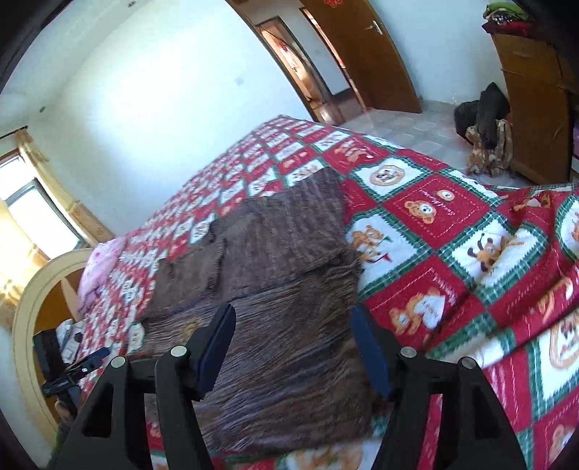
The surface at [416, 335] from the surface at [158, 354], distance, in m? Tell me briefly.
Straight-line distance, the surface at [416, 335] to the surface at [158, 354]: 0.366 meters.
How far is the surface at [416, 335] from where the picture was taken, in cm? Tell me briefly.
The estimated depth of the surface at [416, 335] from the camera is 14.1 centimeters.
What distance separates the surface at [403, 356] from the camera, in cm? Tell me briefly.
The z-distance from the camera to the surface at [403, 356] is 6.8 centimeters.
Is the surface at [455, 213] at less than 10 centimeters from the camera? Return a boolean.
false
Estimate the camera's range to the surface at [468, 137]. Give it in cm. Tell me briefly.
The z-distance from the camera to the surface at [468, 137] is 83.1 centimeters.
